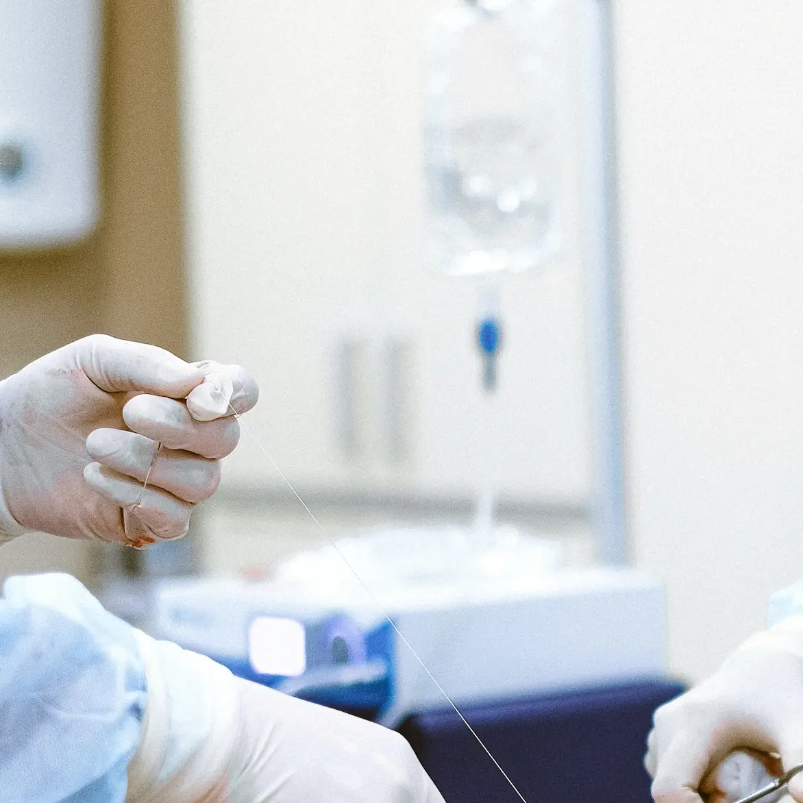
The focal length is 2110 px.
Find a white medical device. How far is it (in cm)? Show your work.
Pixel: (438, 632)
Opposite edges: (154, 632), (663, 636)
Span in the image = sqrt((663 - 154)^2 + (636 - 632)^2) = 509 px
Physical span: about 38.0 cm
Depth = focal length * physical span / span in the image = 2110 * 38.0 / 509 = 157.5 cm
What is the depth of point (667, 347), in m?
1.997
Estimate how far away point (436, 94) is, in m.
2.081
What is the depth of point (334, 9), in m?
2.033
